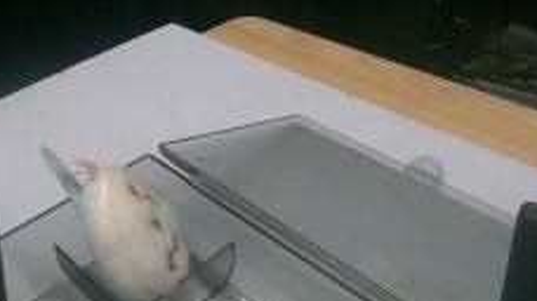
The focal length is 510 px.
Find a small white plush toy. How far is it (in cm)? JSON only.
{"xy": [130, 217], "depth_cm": 21.1}
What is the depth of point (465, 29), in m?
1.79
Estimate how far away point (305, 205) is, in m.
0.24
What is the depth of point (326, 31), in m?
1.48
